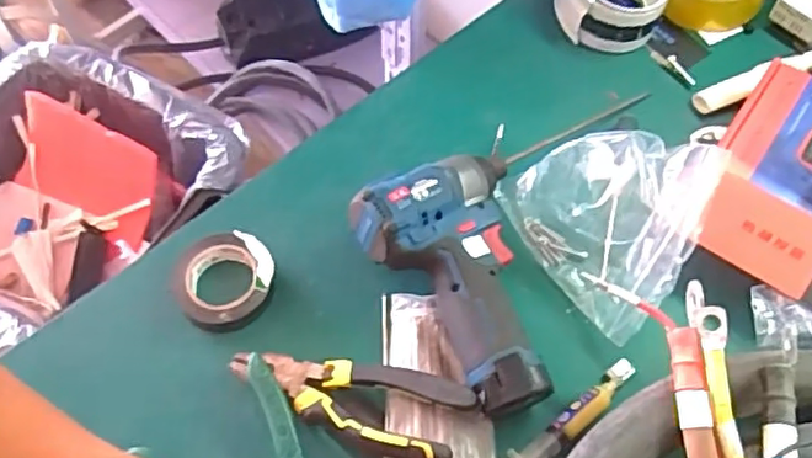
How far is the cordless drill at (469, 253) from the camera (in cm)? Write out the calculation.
Edges: (361, 188), (649, 95)
True size ≈ 21.5 cm
Size in the image = √((649 - 361)² + (188 - 95)²) = 303 px
Focal length ≈ 760 px
Depth = focal length × true size / size in the image = 760 × 21.5 / 303 = 53.9 cm
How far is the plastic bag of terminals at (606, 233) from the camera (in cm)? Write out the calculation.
Edges: (719, 147), (568, 299)
True size ≈ 15.5 cm
Size in the image = √((719 - 568)² + (299 - 147)²) = 214 px
Depth = focal length × true size / size in the image = 760 × 15.5 / 214 = 55.0 cm
